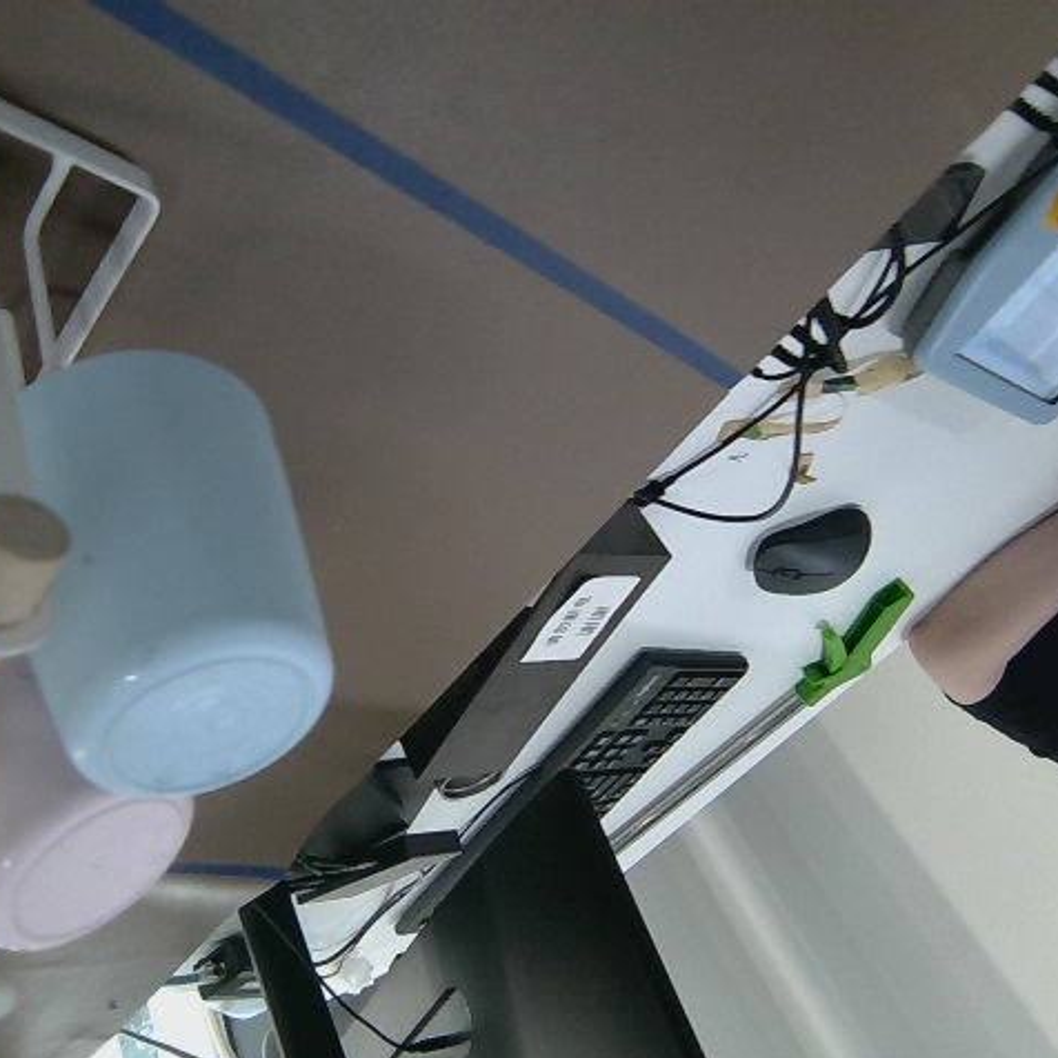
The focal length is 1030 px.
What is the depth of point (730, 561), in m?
0.807
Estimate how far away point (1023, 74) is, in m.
0.401
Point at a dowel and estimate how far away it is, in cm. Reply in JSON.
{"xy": [3, 567], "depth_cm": 14.5}
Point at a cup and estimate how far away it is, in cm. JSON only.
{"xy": [185, 654], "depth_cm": 20.0}
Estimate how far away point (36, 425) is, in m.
0.225
